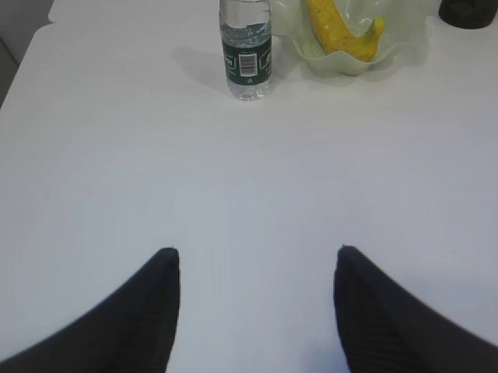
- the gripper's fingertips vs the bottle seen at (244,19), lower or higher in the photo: Lower.
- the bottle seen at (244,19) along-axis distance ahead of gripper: 33.8 cm.
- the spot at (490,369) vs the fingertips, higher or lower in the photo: Lower.
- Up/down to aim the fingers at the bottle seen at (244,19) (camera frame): Up.
